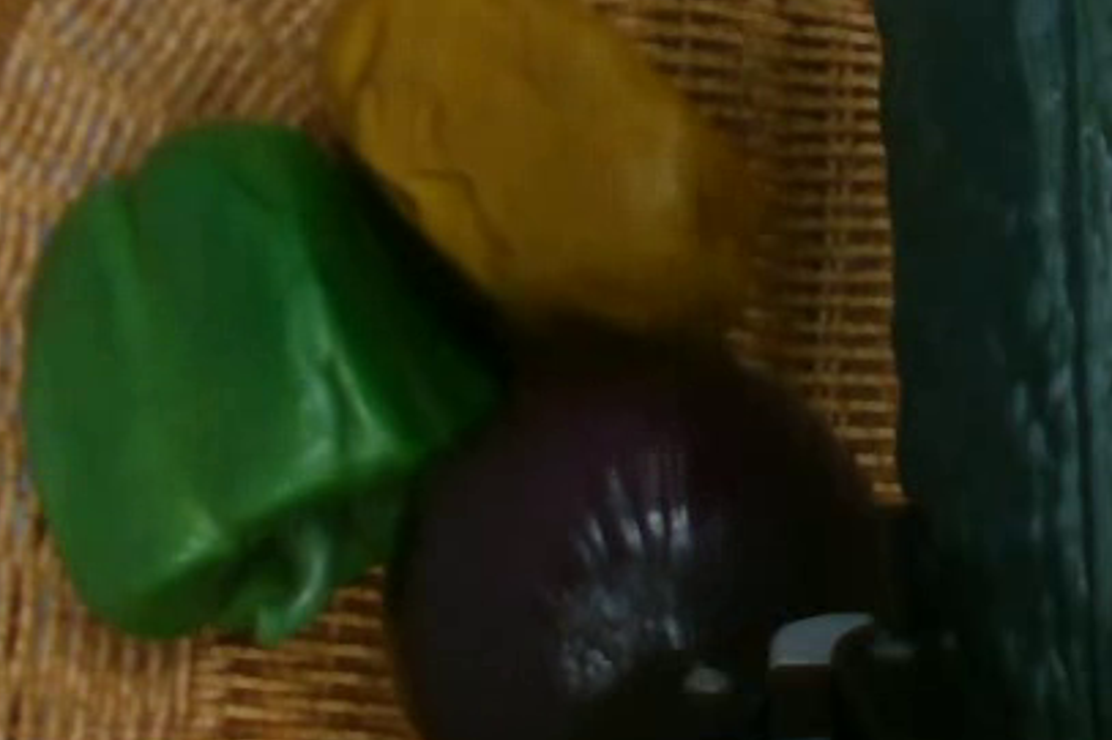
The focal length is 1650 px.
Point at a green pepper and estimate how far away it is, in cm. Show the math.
Pixel: (255, 356)
Edges: (72, 208), (371, 563)
Size in the image = sqrt((371 - 72)^2 + (563 - 208)^2) = 464 px
True size: about 8.0 cm
Depth = focal length * true size / size in the image = 1650 * 8.0 / 464 = 28.4 cm
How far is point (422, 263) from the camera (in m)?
0.289
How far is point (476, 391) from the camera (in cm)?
27.8
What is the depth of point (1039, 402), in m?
0.149
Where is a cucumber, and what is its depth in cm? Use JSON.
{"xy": [1045, 83], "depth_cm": 15.1}
